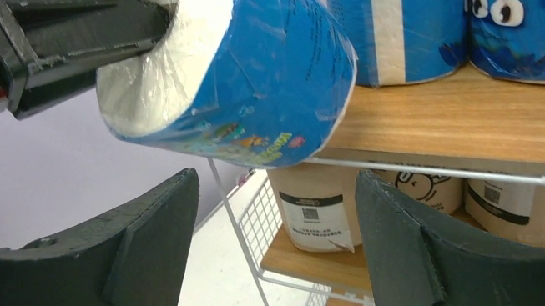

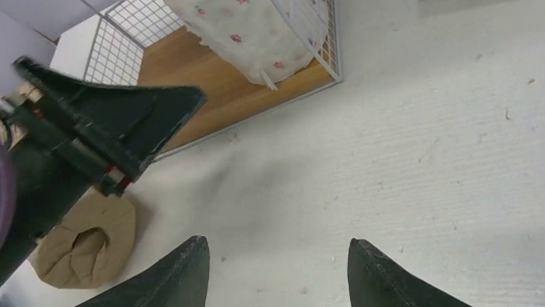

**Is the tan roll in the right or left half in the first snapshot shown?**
Right.

